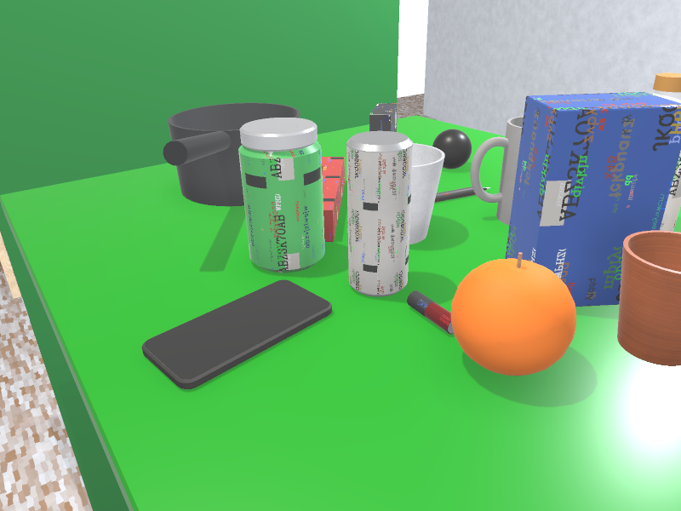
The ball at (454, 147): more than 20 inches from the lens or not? Yes.
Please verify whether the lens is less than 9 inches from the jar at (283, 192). No.
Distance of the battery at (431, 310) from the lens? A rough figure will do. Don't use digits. Seventeen inches.
